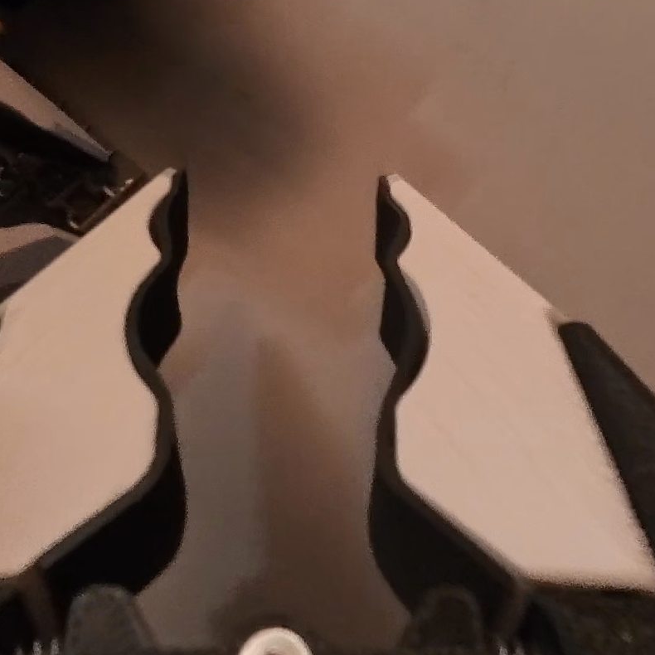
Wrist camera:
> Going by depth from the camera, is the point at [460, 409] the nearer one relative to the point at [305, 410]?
yes
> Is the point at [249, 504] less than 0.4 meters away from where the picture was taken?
yes
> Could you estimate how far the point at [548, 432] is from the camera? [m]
~0.080 meters
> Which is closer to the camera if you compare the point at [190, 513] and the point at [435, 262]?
the point at [435, 262]
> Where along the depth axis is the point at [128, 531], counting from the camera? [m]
~0.070 meters
